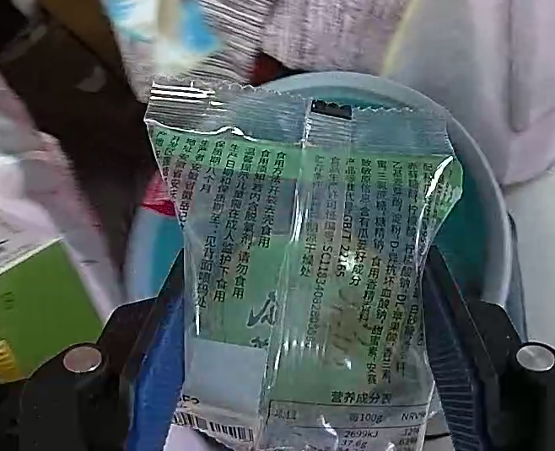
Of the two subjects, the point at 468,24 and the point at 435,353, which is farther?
the point at 468,24

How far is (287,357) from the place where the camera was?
10.8 centimetres

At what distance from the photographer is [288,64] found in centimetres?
32.3

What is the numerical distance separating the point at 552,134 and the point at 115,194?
68.5 centimetres

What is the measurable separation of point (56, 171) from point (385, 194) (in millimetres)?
310

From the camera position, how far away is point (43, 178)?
33.7cm

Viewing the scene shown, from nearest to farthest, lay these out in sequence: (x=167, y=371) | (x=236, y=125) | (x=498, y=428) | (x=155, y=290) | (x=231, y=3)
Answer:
1. (x=498, y=428)
2. (x=167, y=371)
3. (x=236, y=125)
4. (x=231, y=3)
5. (x=155, y=290)

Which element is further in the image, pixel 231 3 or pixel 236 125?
pixel 231 3

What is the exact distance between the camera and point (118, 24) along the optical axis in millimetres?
378

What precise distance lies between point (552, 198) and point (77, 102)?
0.700 m

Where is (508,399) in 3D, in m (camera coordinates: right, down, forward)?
(0.036, 0.029, 0.074)

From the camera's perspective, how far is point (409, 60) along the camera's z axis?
370mm

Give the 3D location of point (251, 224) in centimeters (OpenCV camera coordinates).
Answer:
(-0.5, 0.0, 10.7)

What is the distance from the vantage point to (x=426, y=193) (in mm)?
109

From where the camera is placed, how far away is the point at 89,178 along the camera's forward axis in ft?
2.650

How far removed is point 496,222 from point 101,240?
0.246m

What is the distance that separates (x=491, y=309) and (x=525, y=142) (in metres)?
0.540

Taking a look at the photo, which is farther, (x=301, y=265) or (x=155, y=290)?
(x=155, y=290)

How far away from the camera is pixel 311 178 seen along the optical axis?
10.7 centimetres

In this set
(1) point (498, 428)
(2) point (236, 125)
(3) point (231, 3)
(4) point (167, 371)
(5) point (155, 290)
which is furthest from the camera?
(5) point (155, 290)

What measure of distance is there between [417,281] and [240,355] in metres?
0.041

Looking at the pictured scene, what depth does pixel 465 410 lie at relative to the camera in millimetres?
78

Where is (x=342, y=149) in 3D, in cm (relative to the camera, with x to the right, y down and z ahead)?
(1.4, -1.6, 11.0)
